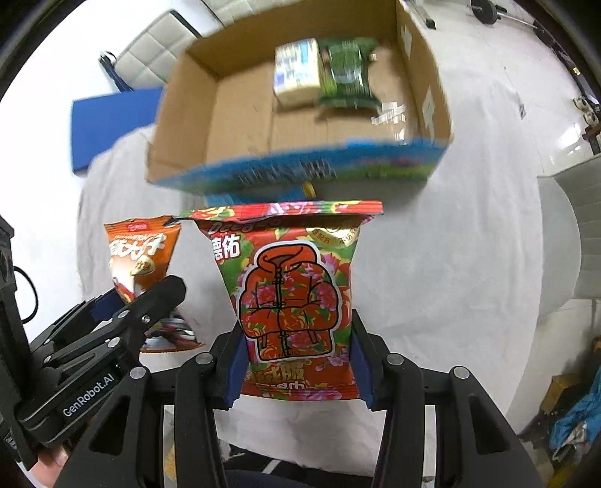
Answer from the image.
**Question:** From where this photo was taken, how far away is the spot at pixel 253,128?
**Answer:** 11.5 inches

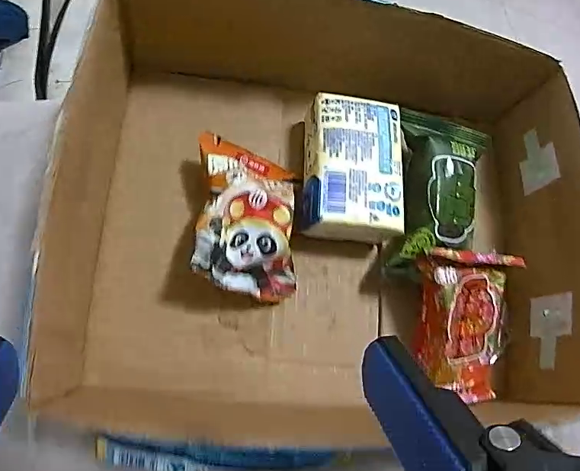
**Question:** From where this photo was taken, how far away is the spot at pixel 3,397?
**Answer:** 3.6 inches

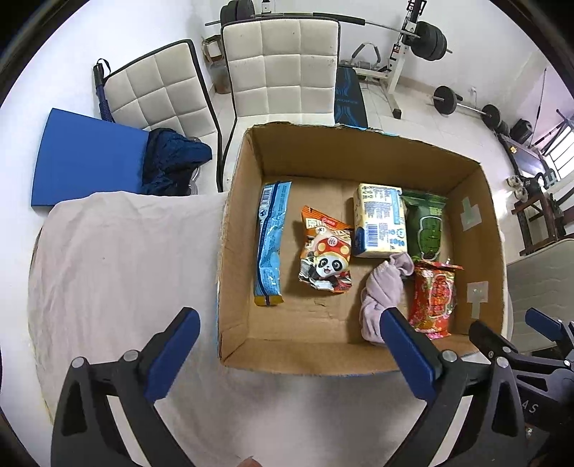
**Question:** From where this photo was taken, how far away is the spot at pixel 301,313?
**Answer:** 10.7 inches

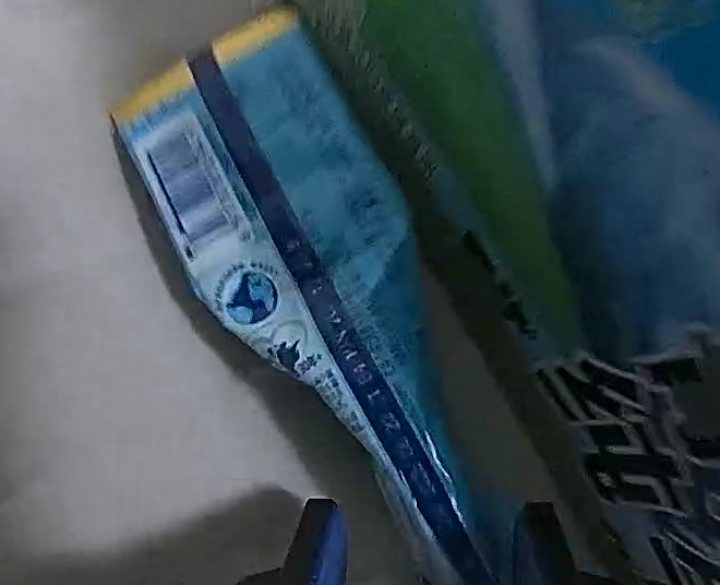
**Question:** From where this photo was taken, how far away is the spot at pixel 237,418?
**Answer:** 4.2 inches

